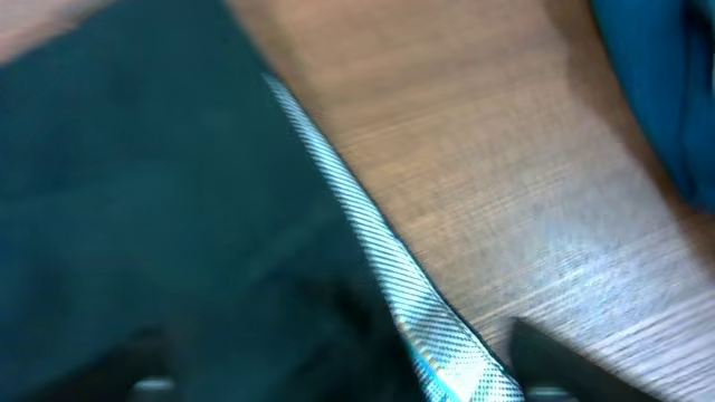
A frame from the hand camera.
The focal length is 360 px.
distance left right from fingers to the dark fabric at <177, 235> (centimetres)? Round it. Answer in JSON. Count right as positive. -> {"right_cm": -7}
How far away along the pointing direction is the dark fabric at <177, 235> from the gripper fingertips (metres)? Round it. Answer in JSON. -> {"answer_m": 0.05}
